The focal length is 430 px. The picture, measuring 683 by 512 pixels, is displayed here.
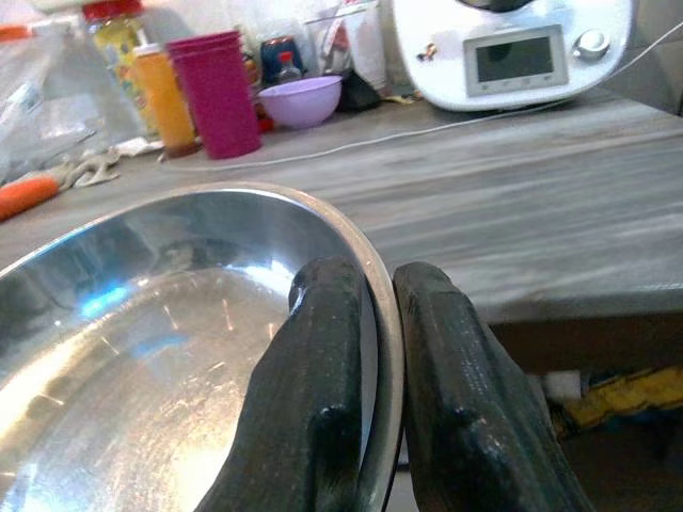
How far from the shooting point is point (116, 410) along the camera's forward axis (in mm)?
147

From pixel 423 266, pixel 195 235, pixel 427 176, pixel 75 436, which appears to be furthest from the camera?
pixel 427 176

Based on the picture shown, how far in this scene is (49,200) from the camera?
0.578 m

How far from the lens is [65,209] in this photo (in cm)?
52.3

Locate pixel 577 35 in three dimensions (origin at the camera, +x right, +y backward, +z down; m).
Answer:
(0.280, -0.516, -0.260)

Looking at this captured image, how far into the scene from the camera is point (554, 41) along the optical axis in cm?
52.3

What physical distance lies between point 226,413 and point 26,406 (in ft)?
0.282

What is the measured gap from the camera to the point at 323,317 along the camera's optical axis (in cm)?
7.1

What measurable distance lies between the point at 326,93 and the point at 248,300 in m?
0.564

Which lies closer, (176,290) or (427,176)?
(176,290)

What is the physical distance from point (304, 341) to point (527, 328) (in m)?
0.203

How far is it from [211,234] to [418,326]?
0.393 ft

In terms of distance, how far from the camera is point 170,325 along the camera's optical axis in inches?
6.67

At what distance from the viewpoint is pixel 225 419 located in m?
0.127

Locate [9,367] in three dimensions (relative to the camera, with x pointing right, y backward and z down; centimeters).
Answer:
(-12.9, -16.5, 4.4)

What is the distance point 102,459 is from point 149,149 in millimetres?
672

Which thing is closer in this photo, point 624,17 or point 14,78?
point 624,17

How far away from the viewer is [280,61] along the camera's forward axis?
2.467ft

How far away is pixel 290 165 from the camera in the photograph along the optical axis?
0.509m

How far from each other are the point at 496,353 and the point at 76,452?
140 mm

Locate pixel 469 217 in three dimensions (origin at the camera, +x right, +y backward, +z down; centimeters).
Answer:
(9.4, -32.4, -2.6)

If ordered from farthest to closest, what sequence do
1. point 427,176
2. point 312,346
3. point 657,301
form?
1. point 427,176
2. point 657,301
3. point 312,346

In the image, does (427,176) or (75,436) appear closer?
(75,436)
